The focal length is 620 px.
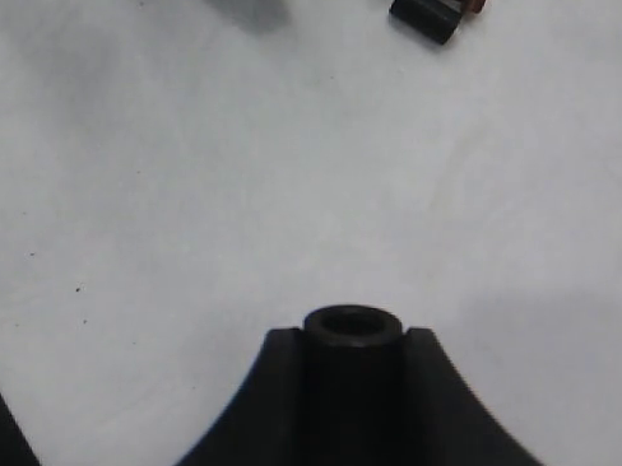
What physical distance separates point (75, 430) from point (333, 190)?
0.152m

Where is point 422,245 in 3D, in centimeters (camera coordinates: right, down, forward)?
(5.4, 0.6, 30.4)

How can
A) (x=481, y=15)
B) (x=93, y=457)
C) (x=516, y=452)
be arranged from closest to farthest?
(x=516, y=452)
(x=93, y=457)
(x=481, y=15)

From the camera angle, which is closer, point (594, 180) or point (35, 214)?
point (35, 214)

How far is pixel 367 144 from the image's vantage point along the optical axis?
0.998 feet

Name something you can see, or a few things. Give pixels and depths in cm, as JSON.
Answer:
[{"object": "black cylindrical sleeve", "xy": [352, 388], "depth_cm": 10.7}]

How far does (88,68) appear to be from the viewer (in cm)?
29.2

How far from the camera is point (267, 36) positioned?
30.2 cm

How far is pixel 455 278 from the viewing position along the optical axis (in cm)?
30.5

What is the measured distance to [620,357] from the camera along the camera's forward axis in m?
0.311

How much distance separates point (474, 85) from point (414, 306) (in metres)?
0.115

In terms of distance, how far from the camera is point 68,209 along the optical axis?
0.287 m

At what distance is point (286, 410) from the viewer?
9.1 cm

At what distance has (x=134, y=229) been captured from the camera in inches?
11.41

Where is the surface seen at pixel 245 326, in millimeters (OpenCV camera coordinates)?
(-30, 42, 293)

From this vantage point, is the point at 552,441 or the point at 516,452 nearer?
the point at 516,452

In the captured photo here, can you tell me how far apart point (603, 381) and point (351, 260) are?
0.454 ft

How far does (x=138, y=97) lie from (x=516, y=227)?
0.632 ft
